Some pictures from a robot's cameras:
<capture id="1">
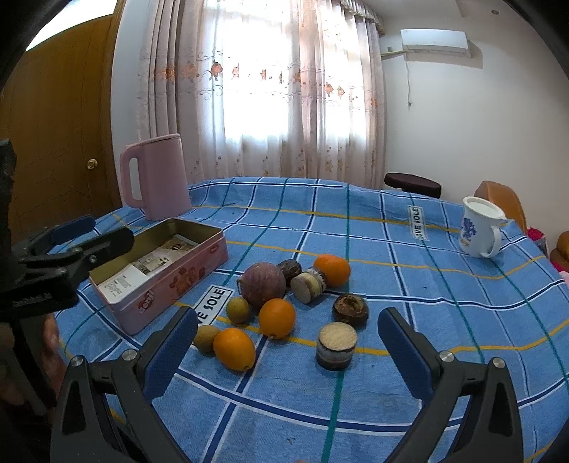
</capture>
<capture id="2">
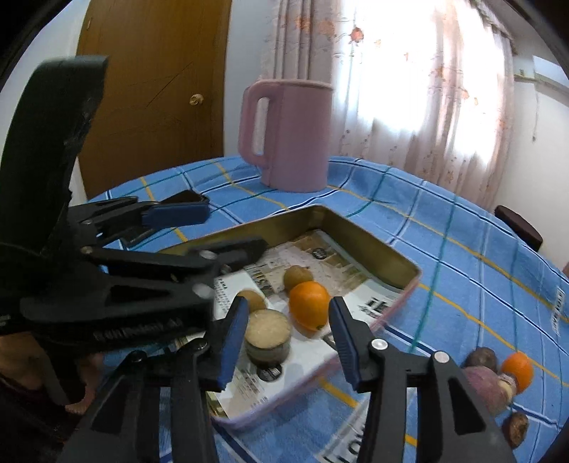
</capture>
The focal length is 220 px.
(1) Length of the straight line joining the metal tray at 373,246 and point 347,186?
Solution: 253 millimetres
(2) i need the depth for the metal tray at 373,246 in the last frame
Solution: 213 millimetres
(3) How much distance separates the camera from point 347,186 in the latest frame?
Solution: 431 millimetres
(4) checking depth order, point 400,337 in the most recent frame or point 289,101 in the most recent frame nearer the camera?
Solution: point 400,337 in the most recent frame
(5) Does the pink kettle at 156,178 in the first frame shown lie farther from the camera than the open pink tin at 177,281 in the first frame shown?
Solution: yep
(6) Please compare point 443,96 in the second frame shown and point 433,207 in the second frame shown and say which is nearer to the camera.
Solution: point 433,207 in the second frame shown
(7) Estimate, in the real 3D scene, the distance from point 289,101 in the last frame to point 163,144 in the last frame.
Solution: 792 millimetres
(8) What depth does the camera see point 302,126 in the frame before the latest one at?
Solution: 1360 millimetres
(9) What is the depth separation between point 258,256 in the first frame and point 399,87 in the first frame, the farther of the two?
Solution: 1442 millimetres
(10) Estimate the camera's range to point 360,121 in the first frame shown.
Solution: 1830 millimetres
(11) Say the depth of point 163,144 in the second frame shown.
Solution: 816 millimetres
